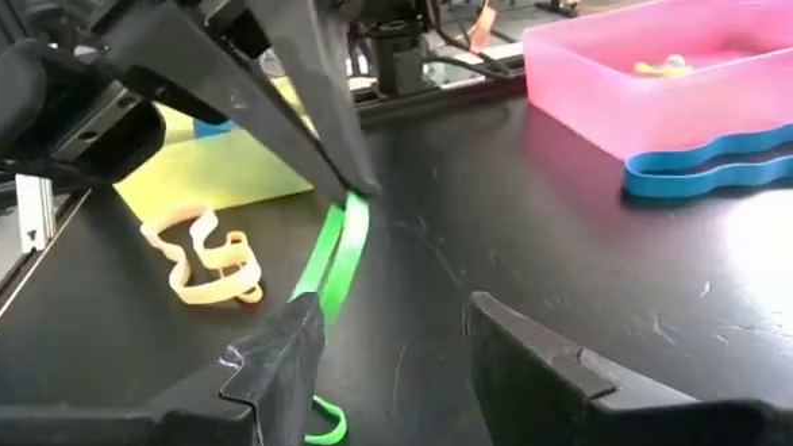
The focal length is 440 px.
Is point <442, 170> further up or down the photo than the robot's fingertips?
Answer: Up.
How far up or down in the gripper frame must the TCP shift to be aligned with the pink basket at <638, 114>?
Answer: Up 3.1 centimetres.
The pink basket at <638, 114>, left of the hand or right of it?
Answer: Right.
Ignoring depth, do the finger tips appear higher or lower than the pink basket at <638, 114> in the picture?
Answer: Lower.
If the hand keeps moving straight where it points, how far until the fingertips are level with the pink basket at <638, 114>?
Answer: 21.6 centimetres.
